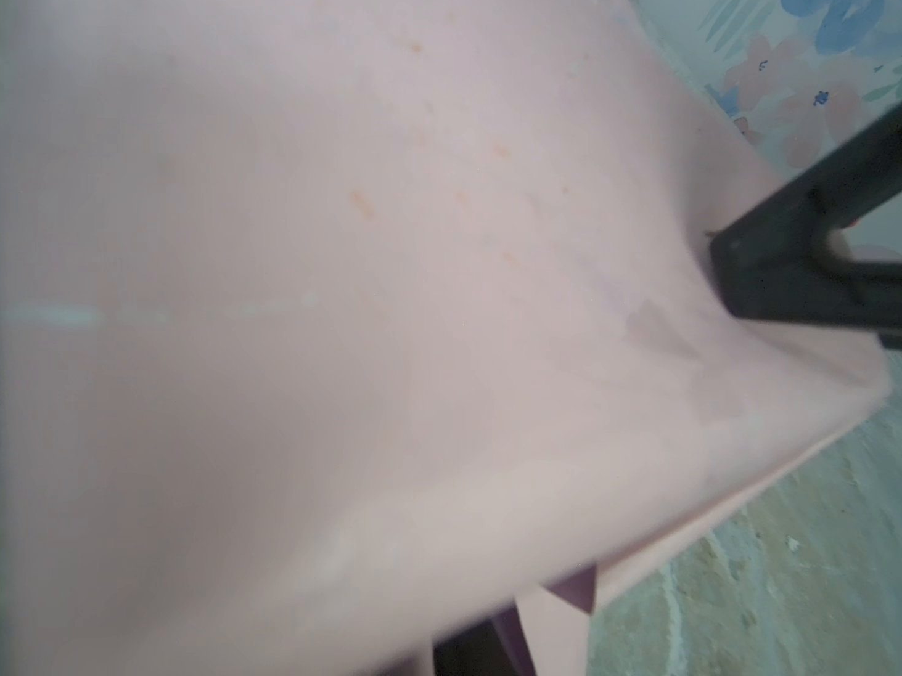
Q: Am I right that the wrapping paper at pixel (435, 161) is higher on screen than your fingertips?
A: Yes.
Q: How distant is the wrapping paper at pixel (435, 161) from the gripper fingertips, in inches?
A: Approximately 3 in.
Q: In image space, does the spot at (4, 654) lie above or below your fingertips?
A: Below.
